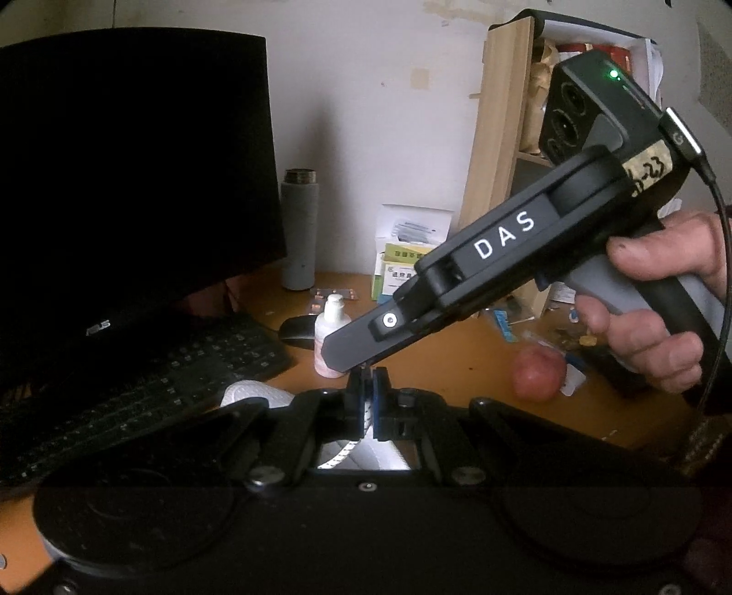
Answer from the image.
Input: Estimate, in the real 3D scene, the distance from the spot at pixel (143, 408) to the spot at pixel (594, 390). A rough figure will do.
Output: 24 inches
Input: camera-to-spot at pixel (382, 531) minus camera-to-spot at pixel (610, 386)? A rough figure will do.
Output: -15 inches
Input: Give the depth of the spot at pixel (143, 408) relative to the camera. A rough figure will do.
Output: 12 inches
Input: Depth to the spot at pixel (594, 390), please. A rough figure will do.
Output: 17 inches
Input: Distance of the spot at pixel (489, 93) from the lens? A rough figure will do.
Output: 19 inches
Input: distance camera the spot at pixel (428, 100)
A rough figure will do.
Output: 22 inches
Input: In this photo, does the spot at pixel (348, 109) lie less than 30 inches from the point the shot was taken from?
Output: Yes
